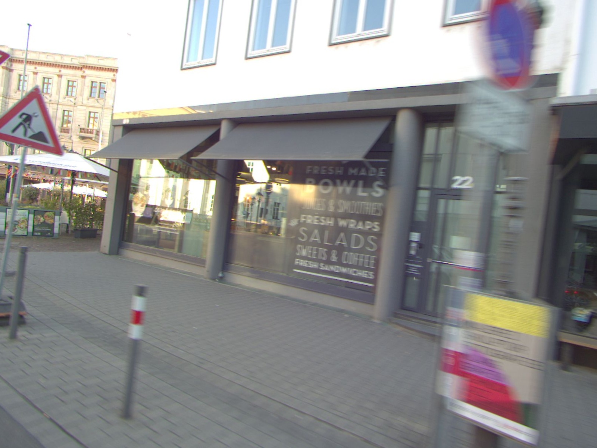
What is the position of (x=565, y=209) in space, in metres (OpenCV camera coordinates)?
(3.94, -0.21, 5.38)

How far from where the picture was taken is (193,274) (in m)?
9.66

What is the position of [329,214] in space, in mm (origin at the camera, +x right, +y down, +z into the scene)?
(663, -198, 7889)

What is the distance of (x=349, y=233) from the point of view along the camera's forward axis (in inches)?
300

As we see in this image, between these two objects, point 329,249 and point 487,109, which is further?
point 329,249

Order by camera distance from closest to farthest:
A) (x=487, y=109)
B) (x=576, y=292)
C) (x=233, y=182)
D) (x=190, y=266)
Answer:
(x=487, y=109) < (x=576, y=292) < (x=233, y=182) < (x=190, y=266)

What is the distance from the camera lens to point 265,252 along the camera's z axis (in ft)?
28.5

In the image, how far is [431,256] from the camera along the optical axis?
687cm

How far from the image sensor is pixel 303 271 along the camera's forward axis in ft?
26.6

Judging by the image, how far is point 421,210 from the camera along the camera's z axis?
23.2 feet

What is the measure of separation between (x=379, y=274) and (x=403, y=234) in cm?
95

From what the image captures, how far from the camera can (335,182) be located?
25.7 feet

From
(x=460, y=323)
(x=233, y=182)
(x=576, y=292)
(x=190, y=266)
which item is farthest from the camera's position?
(x=190, y=266)

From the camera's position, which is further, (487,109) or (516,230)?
(516,230)

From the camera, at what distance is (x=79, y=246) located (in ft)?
40.2

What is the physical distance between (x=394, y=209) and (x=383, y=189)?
68 cm

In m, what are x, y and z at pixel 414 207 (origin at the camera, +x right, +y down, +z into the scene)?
(2.24, -0.30, 7.06)

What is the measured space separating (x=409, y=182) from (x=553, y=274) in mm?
2659

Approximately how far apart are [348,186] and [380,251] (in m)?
1.47

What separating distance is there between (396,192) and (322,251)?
2.07m

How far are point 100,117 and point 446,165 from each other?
41.5 m

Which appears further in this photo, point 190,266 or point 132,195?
point 132,195

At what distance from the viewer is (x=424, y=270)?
6887 mm
